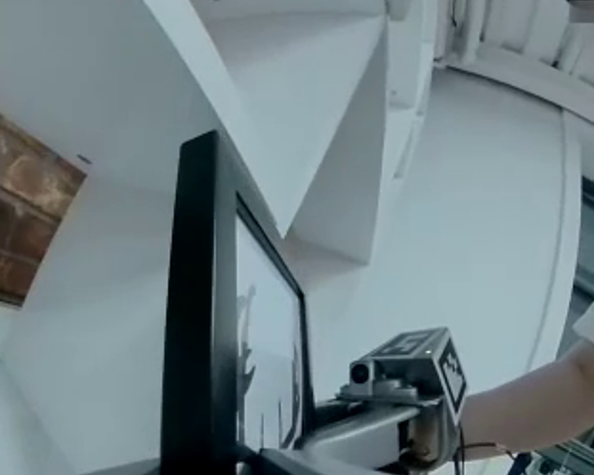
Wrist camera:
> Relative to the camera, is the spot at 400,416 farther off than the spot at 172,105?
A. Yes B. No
A
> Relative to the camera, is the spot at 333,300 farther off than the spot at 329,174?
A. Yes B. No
A
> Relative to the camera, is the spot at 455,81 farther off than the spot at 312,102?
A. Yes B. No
A
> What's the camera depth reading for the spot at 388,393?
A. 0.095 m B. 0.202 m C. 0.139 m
B
